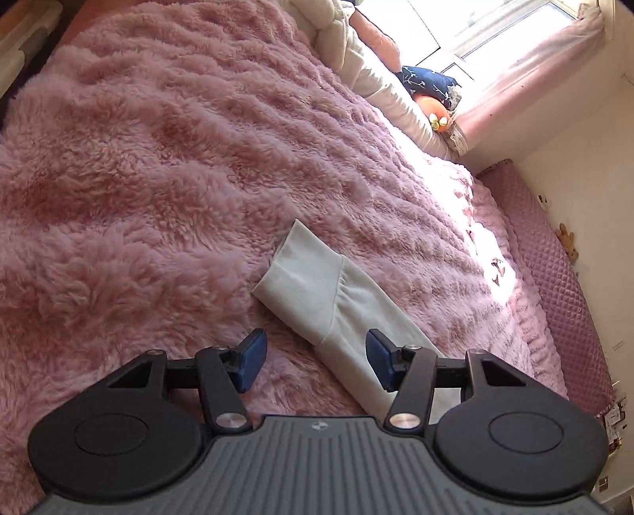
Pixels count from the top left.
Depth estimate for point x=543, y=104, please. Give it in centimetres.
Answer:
Approx. 122 cm.
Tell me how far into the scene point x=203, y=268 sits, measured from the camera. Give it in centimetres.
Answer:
Approx. 15 cm.
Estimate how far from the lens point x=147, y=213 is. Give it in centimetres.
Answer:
Approx. 15 cm.
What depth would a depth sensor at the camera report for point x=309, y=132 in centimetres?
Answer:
Approx. 35 cm.
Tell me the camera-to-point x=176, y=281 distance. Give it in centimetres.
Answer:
Approx. 14 cm.
